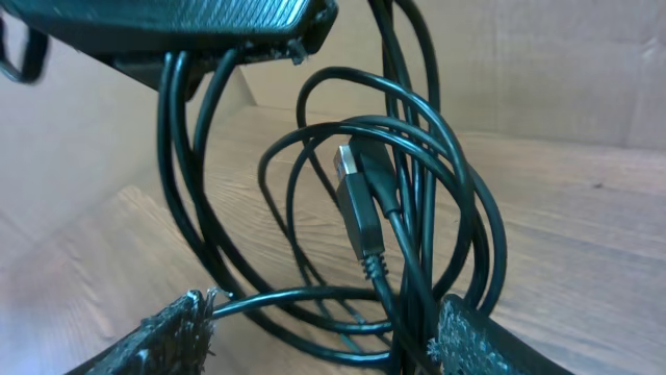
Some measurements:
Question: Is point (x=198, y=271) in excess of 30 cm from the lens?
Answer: yes

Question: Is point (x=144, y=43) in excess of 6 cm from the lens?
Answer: yes

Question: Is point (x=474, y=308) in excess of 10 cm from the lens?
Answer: no

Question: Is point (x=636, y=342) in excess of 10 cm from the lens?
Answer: yes

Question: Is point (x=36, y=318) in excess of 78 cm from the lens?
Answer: no

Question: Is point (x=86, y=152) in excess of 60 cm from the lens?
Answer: yes

